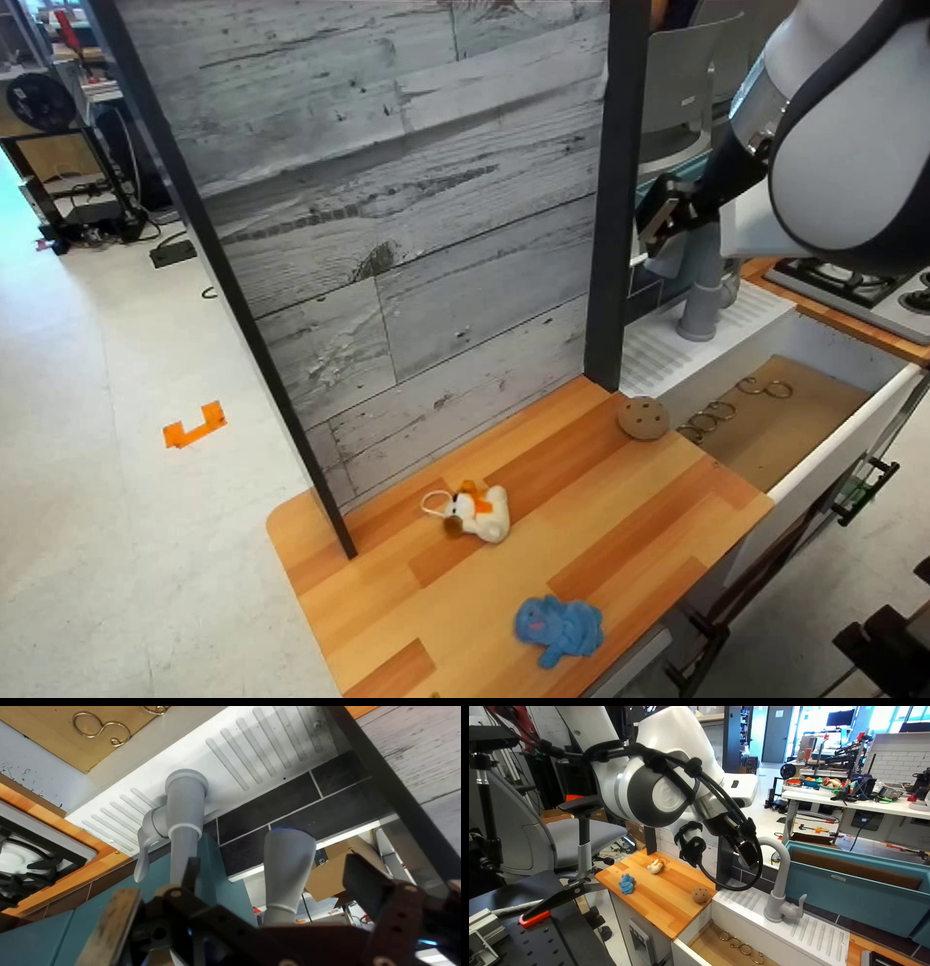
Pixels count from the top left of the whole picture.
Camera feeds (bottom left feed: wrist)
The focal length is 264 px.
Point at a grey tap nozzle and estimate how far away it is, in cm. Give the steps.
Location: (288, 868)
Opposite edges: (264, 876), (308, 877)
Span in the image = √((308 − 264)² + (877 − 876)²) = 44 px
Actual span ≈ 3.1 cm
Depth = focal length × actual span / span in the image = 264 × 3.1 / 44 = 18.6 cm
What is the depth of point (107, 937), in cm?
8.7
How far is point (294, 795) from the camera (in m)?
0.309
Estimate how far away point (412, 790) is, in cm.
20.1
